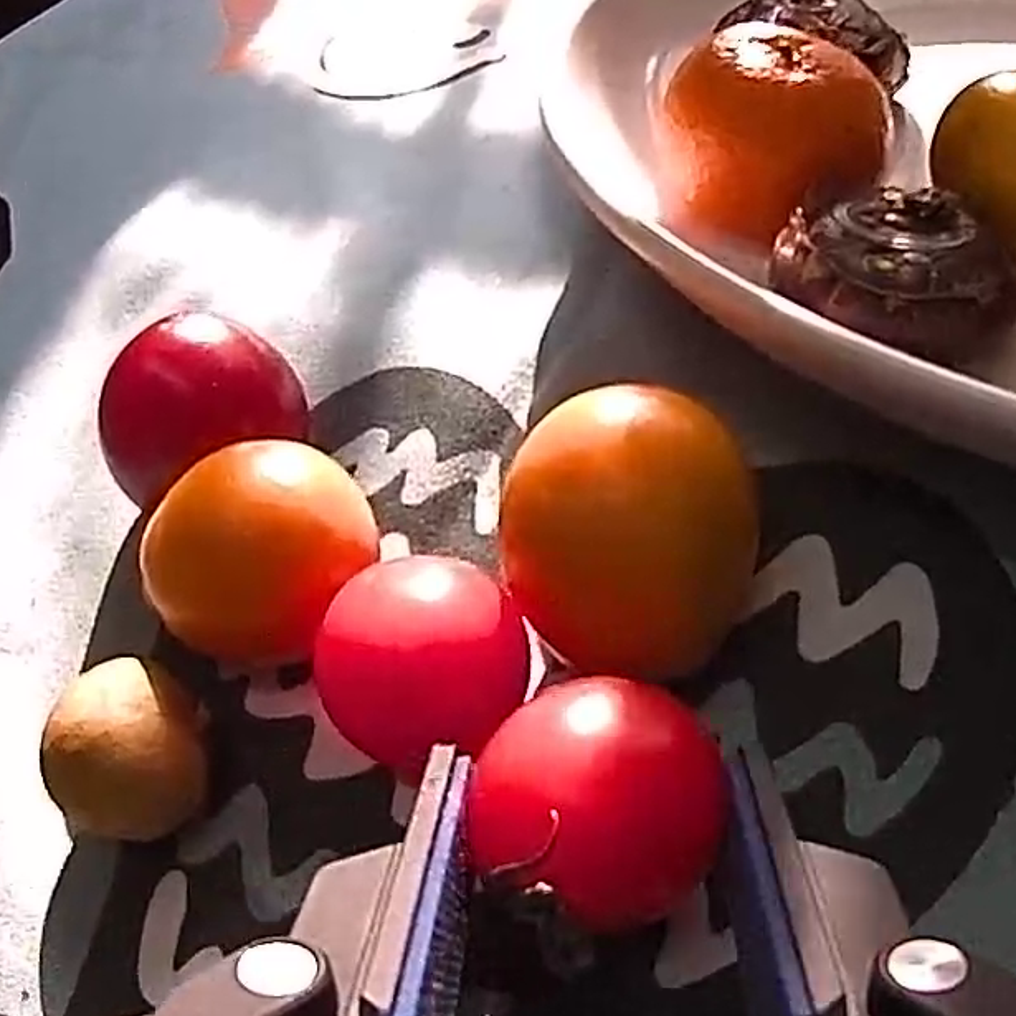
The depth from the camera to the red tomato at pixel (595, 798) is 0.106 metres.
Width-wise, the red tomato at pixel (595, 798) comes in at 0.029 metres.
